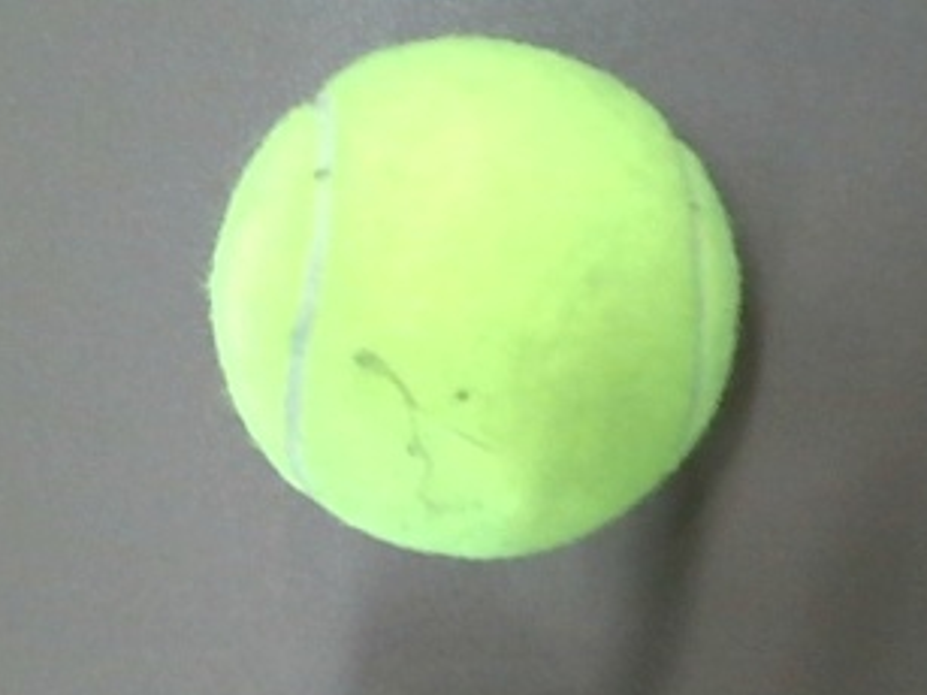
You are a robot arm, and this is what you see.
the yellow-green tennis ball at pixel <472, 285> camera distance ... 131mm
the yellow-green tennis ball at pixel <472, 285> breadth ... 64mm
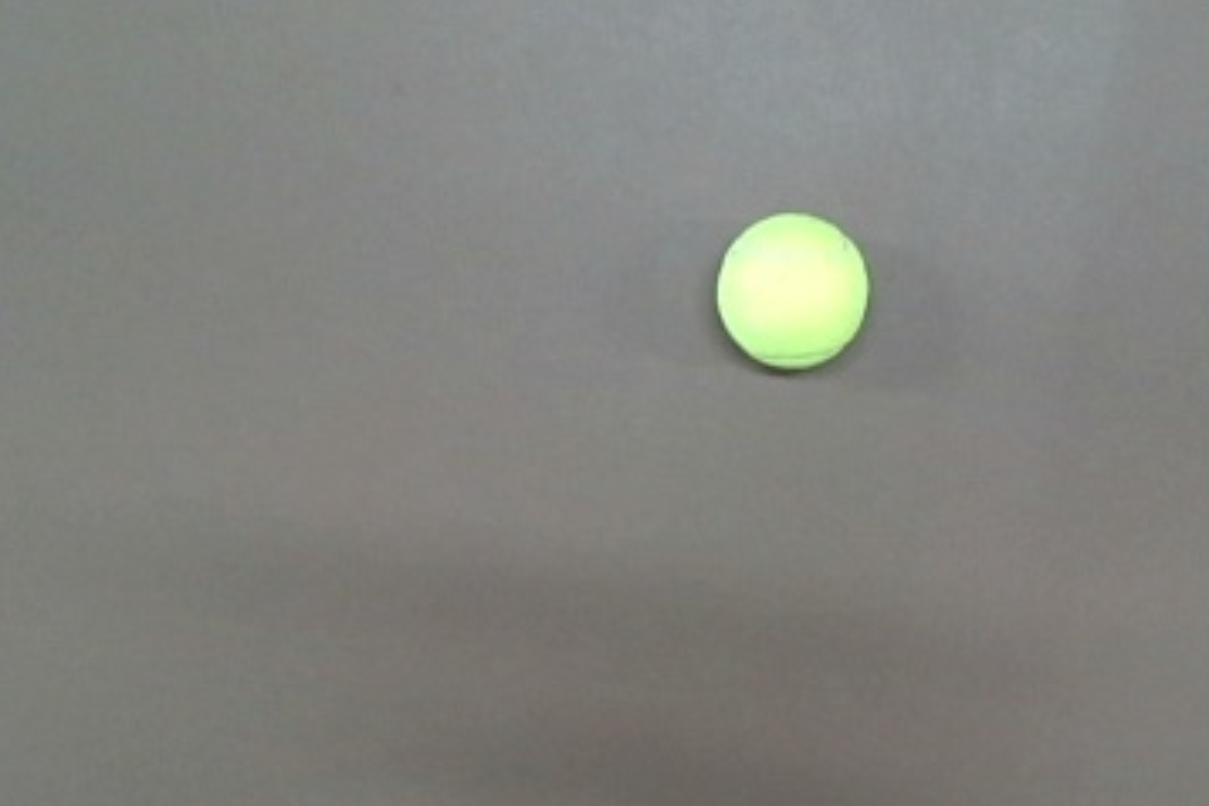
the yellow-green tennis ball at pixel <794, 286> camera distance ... 557mm
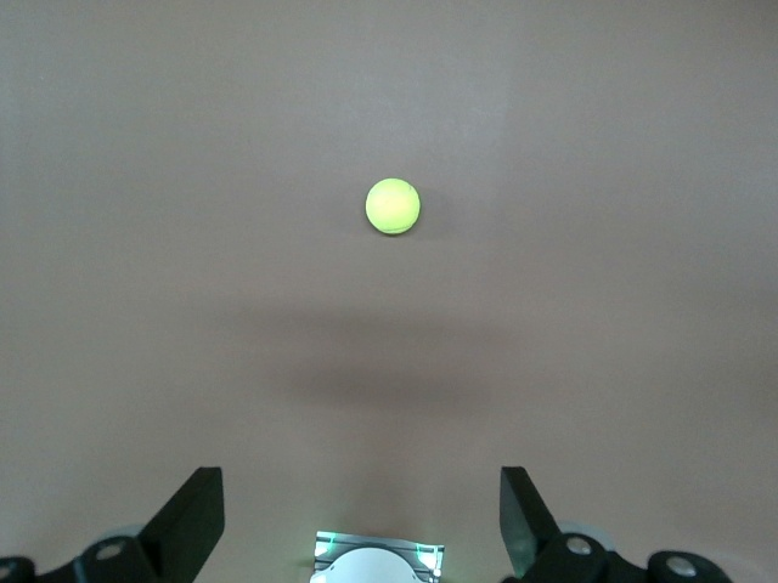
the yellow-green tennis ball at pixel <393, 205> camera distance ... 557mm
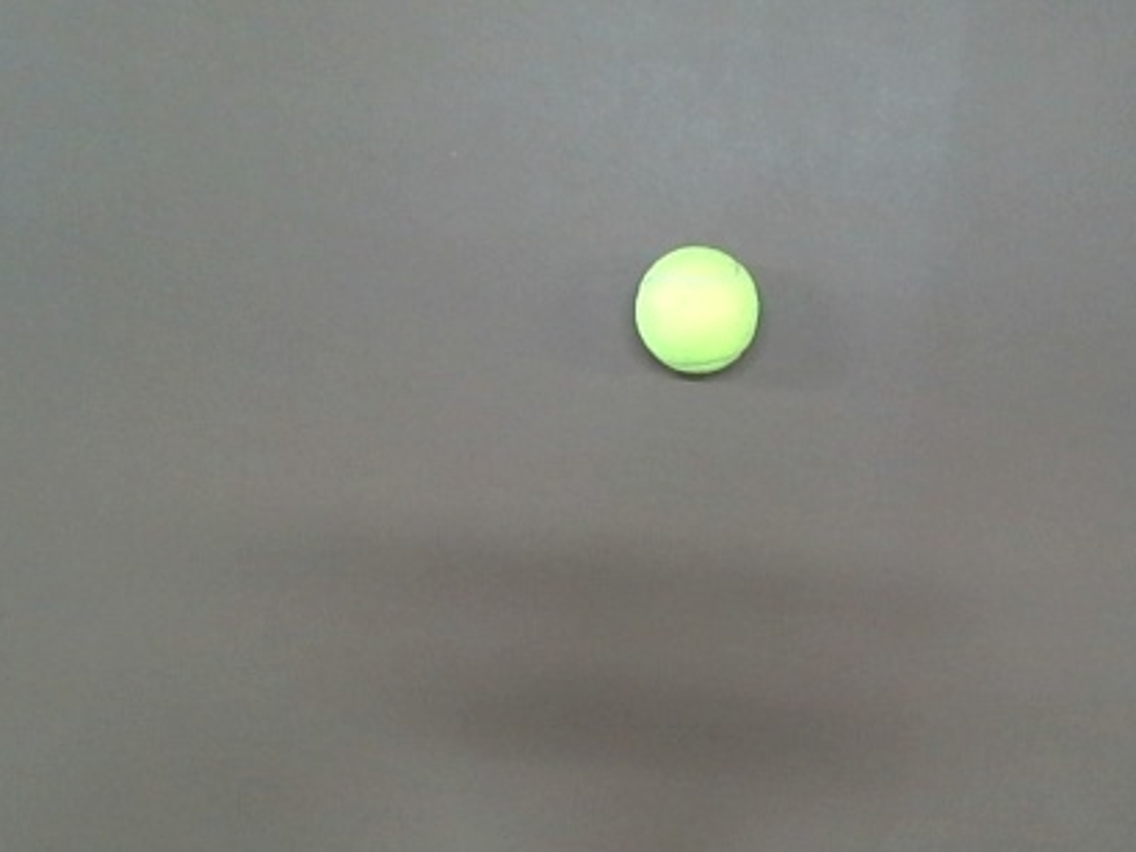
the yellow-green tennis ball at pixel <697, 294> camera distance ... 556mm
